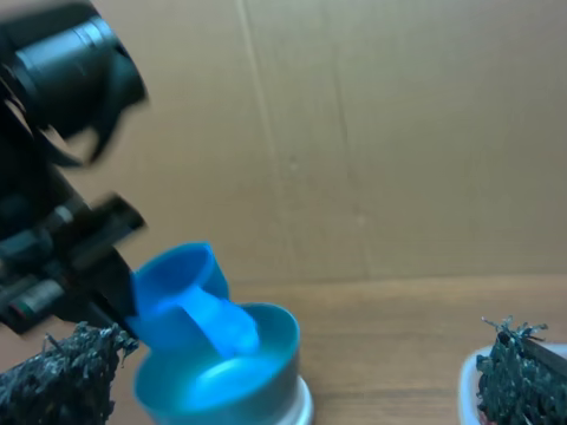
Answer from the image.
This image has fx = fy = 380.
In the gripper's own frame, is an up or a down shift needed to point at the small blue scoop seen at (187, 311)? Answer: In the end effector's frame, the vertical direction toward the small blue scoop seen at (187, 311) is down.
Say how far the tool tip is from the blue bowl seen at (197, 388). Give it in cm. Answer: The blue bowl seen at (197, 388) is 38.7 cm away.
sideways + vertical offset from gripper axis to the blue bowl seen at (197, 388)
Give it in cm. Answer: The sideways and vertical offset from the gripper's axis to the blue bowl seen at (197, 388) is 12.2 cm to the left and 28.6 cm down.
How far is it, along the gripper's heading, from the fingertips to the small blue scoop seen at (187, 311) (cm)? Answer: Looks like 13.3 cm.
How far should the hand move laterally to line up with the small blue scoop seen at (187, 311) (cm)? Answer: That's 8.1 cm to the left.
